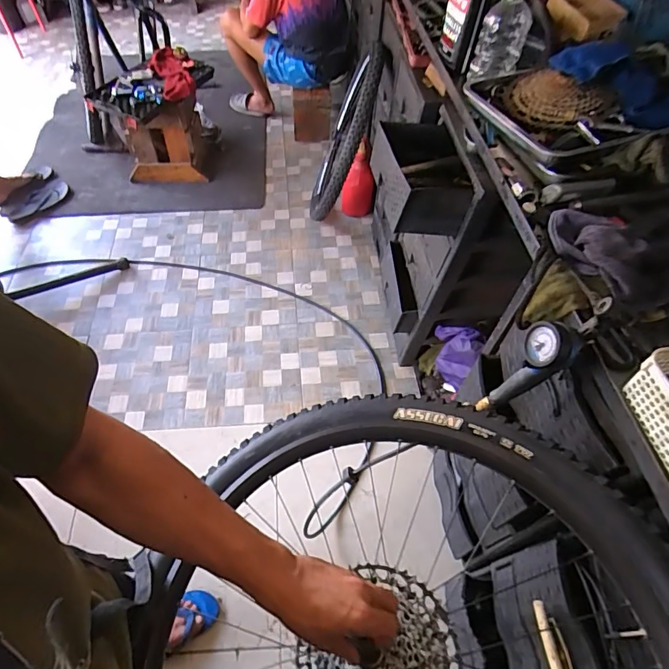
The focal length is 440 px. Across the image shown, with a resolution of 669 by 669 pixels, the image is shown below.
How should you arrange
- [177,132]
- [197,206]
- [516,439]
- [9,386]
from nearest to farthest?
[9,386] → [516,439] → [177,132] → [197,206]

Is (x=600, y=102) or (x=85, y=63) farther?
(x=85, y=63)

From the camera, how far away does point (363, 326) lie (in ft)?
5.519

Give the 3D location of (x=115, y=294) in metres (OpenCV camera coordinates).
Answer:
(-0.889, -0.166, 1.714)

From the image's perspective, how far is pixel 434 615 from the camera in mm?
555

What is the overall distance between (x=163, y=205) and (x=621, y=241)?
1850mm

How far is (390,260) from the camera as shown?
5.212ft

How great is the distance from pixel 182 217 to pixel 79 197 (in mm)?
507

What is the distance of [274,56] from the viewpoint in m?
2.059

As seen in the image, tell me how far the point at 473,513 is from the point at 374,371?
57.0 cm

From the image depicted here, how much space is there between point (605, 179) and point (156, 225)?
173.5 cm

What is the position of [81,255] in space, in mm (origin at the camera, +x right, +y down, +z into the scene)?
(-1143, -356, 1885)

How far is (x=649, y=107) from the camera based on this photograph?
2.636ft

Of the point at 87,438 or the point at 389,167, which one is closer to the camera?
the point at 87,438

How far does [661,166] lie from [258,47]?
1.849 m

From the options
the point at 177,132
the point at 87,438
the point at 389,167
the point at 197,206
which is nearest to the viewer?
the point at 87,438

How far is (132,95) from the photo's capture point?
1743 millimetres

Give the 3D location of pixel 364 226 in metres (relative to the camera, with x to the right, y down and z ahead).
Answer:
(0.123, -0.476, 1.963)

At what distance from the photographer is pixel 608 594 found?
0.671m

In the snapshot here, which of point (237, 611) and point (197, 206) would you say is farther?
point (197, 206)

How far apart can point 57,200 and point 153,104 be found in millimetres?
679

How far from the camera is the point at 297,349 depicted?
1616mm

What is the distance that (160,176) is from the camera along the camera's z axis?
77.30 inches
